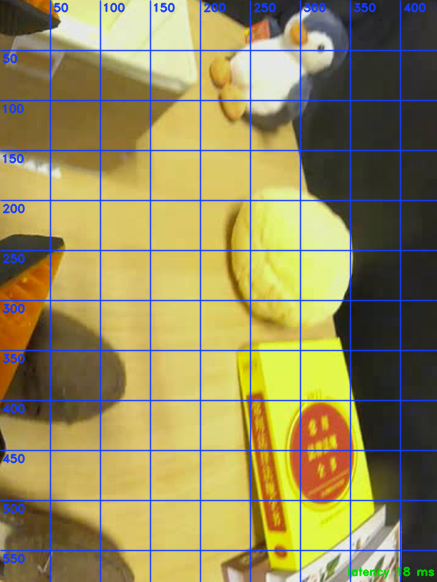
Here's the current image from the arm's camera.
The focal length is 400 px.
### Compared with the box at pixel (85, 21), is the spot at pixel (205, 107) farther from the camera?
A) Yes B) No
A

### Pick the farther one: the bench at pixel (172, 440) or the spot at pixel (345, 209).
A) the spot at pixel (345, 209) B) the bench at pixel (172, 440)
A

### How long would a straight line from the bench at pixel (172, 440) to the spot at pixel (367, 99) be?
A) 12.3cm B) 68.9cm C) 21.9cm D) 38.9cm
B

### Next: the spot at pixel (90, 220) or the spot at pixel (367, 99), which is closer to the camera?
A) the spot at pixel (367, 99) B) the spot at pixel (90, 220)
B

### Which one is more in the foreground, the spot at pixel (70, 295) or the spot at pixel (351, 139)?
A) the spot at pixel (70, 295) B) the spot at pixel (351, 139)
A

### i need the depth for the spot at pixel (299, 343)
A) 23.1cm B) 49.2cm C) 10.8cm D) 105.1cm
B

